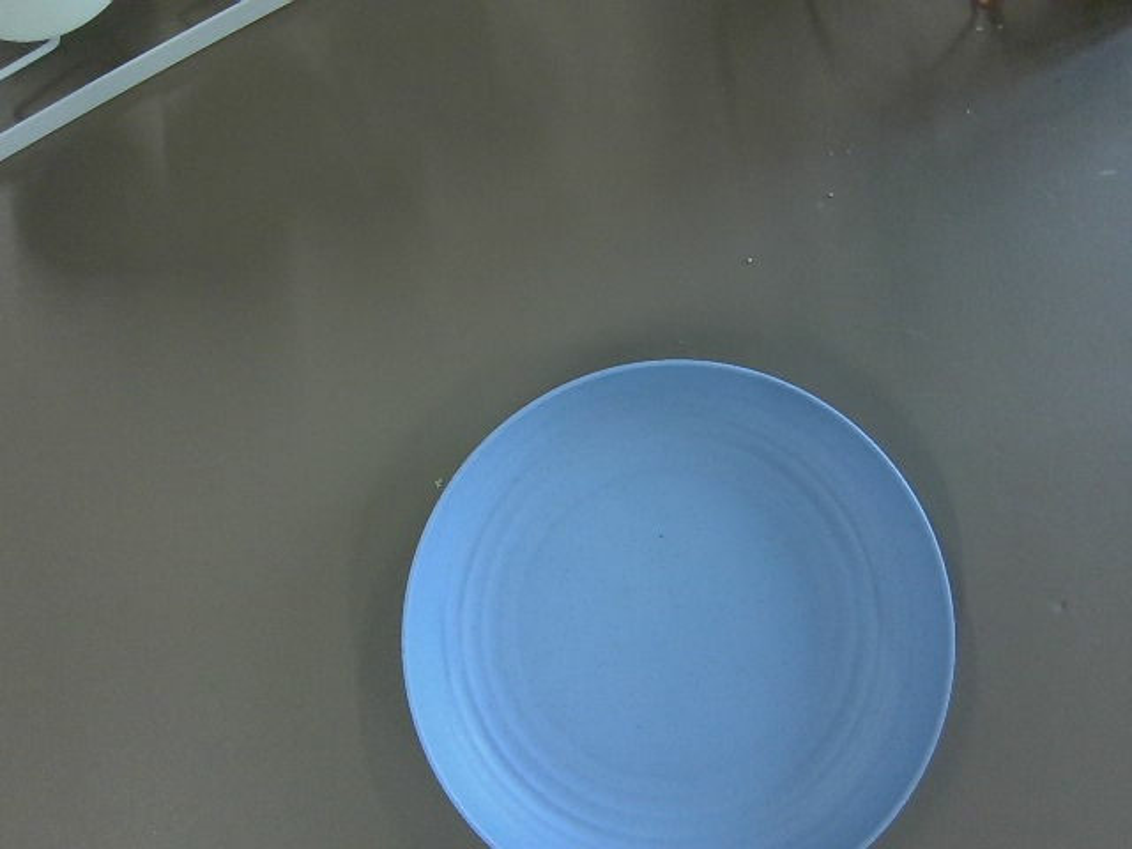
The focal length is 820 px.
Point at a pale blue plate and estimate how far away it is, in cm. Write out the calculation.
Location: (678, 635)
Edge pixels: (405, 604), (950, 604)
Span in pixels = 950 − 405 = 545 px
True span ≈ 22.6 cm
Distance from the camera = focal length × true span ÷ span in pixels = 820 × 22.6 ÷ 545 = 34.0 cm
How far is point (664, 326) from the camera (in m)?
0.373
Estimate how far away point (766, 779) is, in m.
0.351
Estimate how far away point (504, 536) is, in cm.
35.6
